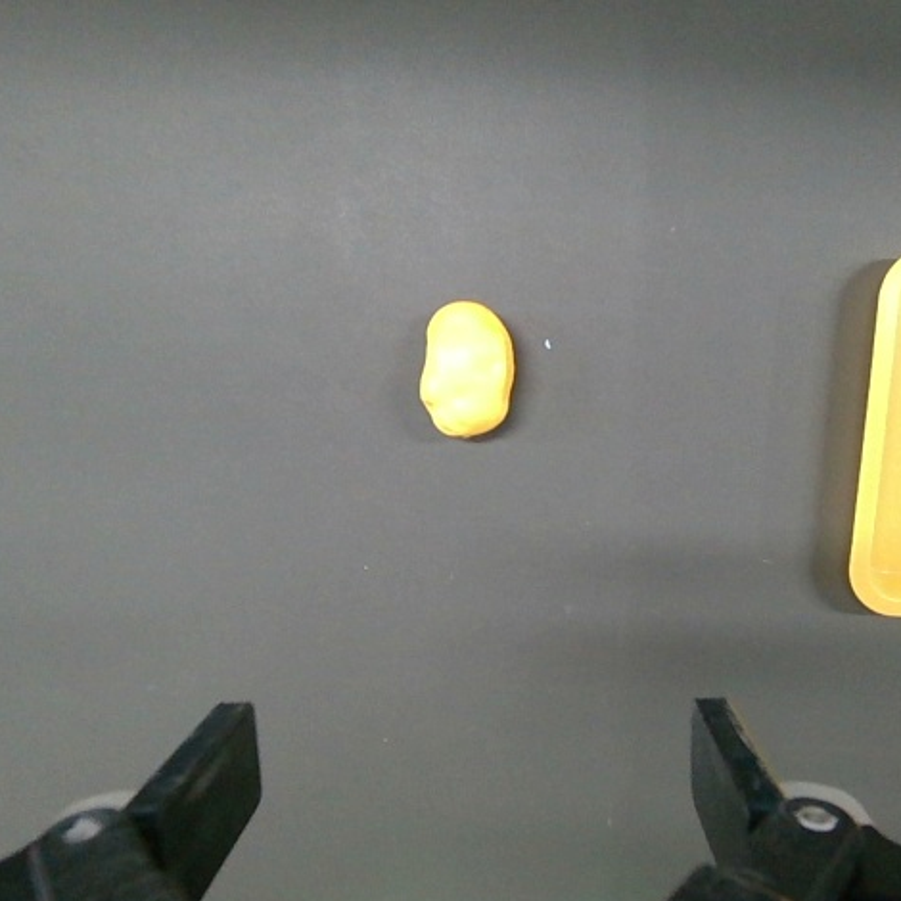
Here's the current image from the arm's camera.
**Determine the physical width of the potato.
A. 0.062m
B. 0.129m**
A.

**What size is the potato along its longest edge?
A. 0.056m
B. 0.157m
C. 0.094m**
C.

